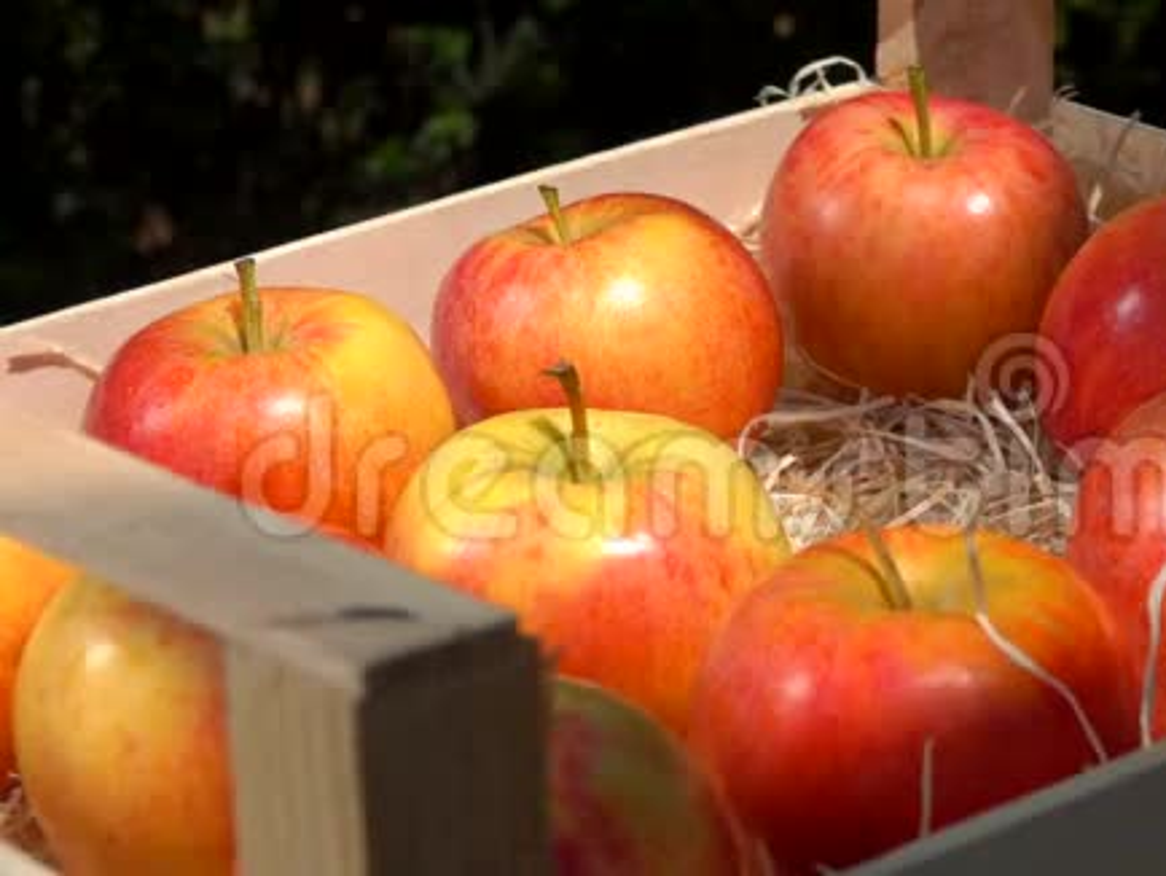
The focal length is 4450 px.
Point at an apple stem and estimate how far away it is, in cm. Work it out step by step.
Position in the image: (576, 417)
Opposite edges: (565, 361), (581, 479)
Span in the image = √((581 − 565)² + (479 − 361)²) = 119 px
Actual span ≈ 2.3 cm
Distance = focal length × actual span ÷ span in the image = 4450 × 2.3 ÷ 119 = 86.0 cm
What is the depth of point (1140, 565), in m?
0.828
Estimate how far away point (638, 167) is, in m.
1.057
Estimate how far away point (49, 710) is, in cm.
77.0
